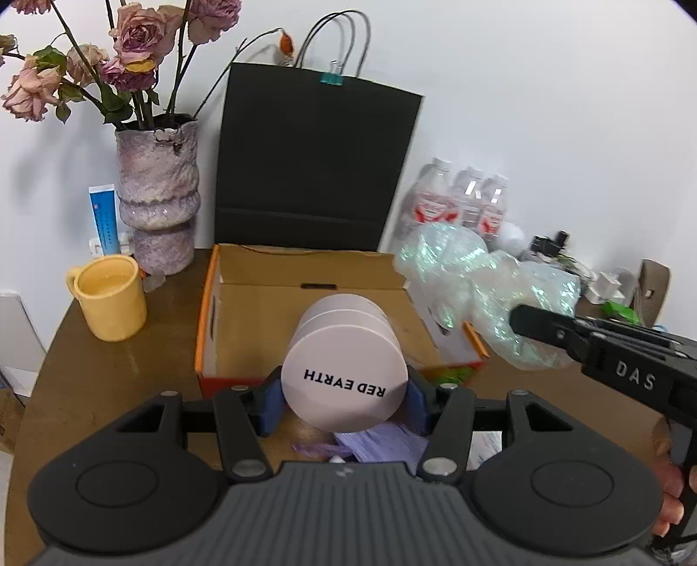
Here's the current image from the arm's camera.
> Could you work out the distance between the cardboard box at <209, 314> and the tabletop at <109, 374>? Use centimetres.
About 15.4 cm.
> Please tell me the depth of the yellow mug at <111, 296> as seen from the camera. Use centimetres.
I'd estimate 30.7 cm.
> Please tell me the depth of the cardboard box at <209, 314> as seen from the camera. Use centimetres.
It's about 34.1 cm away.
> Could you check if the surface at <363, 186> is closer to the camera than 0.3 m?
nope
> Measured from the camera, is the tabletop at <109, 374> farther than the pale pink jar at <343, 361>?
yep
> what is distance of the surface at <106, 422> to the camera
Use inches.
Roughly 10.2 in from the viewpoint.
